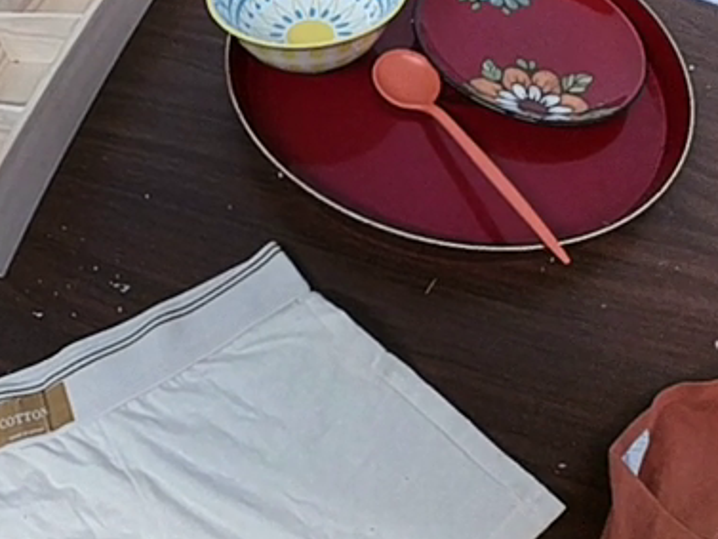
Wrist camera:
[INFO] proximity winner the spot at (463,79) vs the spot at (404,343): spot at (404,343)
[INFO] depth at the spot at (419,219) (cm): 35.2
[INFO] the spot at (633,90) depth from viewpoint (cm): 37.7
